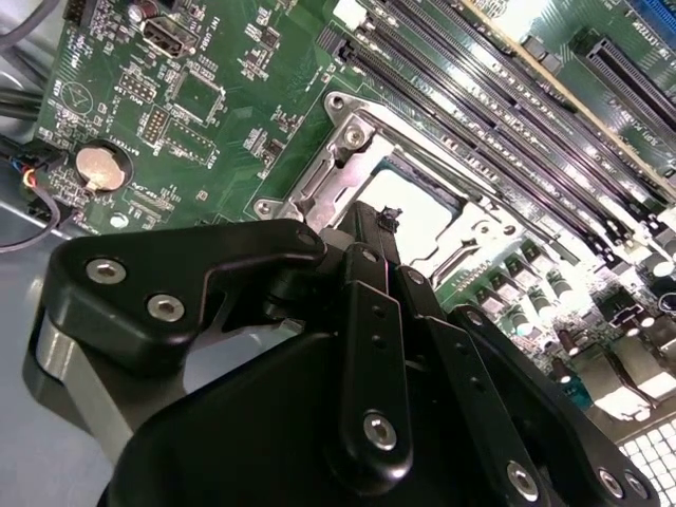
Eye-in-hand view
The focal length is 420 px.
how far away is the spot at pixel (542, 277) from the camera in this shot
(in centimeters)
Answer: 19.8 cm
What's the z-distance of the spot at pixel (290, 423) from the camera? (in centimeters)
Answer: 6.7 cm
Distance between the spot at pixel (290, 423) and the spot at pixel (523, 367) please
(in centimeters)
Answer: 6.5 cm
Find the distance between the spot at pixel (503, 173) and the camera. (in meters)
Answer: 0.169 m
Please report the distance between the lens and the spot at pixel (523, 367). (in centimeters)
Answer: 10.3 cm
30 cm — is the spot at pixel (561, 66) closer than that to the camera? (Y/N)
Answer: Y
